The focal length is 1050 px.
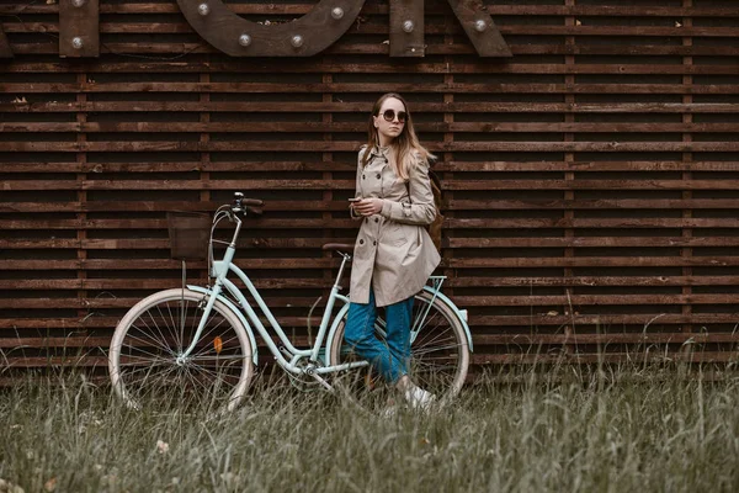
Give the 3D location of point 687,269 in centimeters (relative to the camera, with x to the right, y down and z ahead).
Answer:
(209, 15, 690)

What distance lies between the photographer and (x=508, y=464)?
429 centimetres

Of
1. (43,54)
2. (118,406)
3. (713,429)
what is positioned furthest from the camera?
(43,54)

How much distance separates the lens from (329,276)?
21.9ft

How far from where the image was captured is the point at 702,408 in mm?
4812

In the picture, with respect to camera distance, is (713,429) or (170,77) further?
(170,77)

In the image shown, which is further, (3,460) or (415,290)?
(415,290)

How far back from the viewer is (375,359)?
606cm

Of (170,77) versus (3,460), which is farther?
(170,77)

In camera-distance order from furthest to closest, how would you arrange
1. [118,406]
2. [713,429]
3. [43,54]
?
[43,54] → [118,406] → [713,429]

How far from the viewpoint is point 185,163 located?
6.65 m

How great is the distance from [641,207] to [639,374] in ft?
4.77

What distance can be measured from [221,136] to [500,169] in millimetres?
1801

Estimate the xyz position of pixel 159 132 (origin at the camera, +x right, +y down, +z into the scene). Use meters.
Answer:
(-1.33, -0.72, 6.67)

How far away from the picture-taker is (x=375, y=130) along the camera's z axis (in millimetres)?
6281

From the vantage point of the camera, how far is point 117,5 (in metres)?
6.64

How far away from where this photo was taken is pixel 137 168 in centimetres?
664

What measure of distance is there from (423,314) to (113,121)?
2.30 m

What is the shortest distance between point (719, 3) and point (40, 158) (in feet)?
14.8

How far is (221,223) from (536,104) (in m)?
2.16

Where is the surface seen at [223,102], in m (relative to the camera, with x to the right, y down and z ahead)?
(-0.92, -0.91, 6.65)

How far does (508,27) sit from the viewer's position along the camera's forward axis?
675 centimetres

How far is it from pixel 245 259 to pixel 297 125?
91cm
